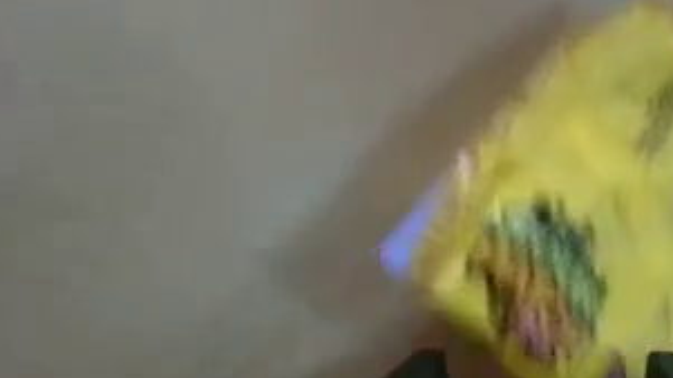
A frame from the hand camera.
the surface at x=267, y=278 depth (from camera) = 4.2 in
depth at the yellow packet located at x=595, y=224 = 4.0 in
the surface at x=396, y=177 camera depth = 4.5 in
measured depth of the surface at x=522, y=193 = 3.9 in
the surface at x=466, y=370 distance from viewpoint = 4.6 in
